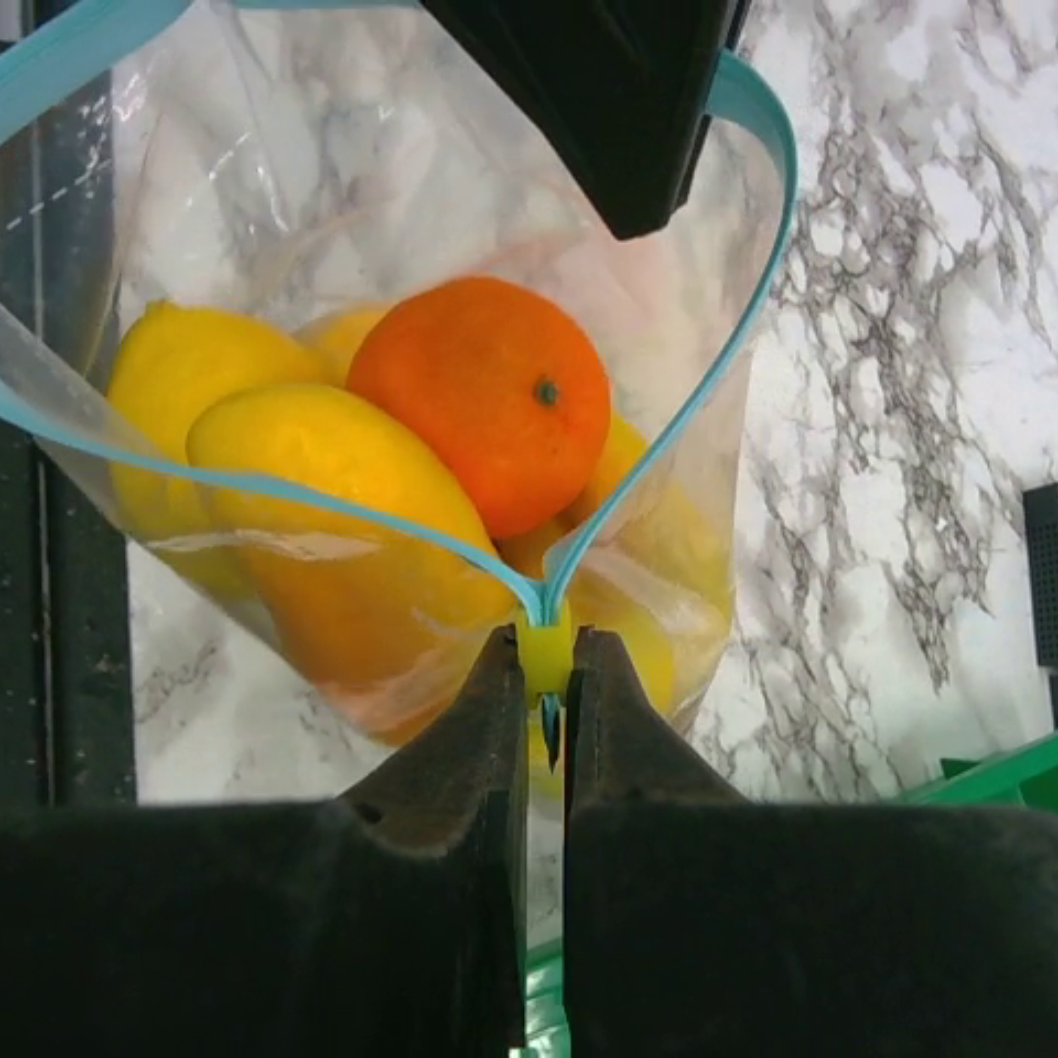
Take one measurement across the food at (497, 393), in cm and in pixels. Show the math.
Physical size ≈ 7.0 cm
Opposite edges: (408, 299), (584, 484)
Size in pixels = √((584 - 408)² + (484 - 299)²) = 255 px
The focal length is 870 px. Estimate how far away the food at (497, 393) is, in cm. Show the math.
Distance from the camera = focal length × physical size / size in pixels = 870 × 7.0 / 255 = 23.9 cm
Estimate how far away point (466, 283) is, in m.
0.243
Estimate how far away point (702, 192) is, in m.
0.466
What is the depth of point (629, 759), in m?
0.088
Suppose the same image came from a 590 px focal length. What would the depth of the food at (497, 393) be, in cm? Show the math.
Distance from the camera = focal length × physical size / size in pixels = 590 × 7.0 / 255 = 16.2 cm
